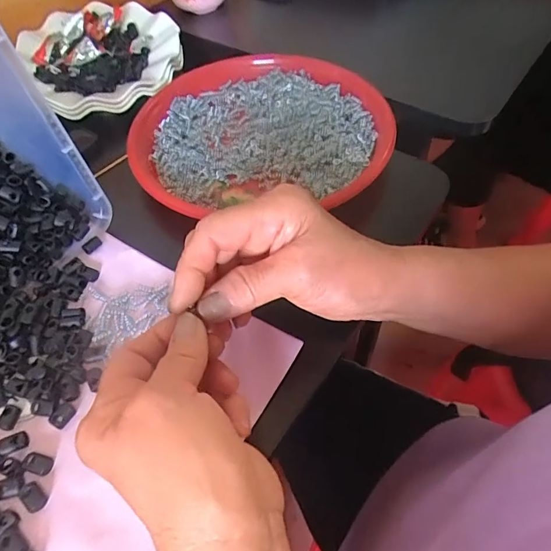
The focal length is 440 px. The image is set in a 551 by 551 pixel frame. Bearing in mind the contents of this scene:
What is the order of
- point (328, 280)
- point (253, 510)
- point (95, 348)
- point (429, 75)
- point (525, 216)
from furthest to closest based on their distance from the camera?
point (525, 216) → point (429, 75) → point (95, 348) → point (328, 280) → point (253, 510)

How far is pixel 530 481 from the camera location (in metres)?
0.216

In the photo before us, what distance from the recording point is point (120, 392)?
205 mm

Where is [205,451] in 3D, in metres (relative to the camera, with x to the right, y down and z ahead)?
(-0.027, 0.069, 0.171)

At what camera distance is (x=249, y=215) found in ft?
0.755

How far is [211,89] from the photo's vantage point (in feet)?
1.555

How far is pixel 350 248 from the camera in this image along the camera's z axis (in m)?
0.236

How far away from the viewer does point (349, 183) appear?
14.81 inches

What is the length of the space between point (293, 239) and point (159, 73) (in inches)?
12.89

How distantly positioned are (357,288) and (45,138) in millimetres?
251

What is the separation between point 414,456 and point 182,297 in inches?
11.00

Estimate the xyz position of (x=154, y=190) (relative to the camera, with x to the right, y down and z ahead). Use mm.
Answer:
(-100, -71, 360)

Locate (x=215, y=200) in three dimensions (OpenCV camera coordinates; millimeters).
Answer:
(-52, -65, 379)

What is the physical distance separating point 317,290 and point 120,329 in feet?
0.512

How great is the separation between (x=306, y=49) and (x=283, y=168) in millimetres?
422

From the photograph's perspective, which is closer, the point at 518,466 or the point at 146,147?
the point at 518,466

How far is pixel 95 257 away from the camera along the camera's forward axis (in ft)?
1.153

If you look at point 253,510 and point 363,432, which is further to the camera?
point 363,432

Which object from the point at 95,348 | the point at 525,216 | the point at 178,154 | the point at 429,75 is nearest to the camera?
the point at 95,348

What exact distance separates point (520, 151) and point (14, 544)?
2.850ft

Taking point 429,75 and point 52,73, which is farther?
point 429,75

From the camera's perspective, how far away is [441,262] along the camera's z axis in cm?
27.0

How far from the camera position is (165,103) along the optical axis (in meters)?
0.439
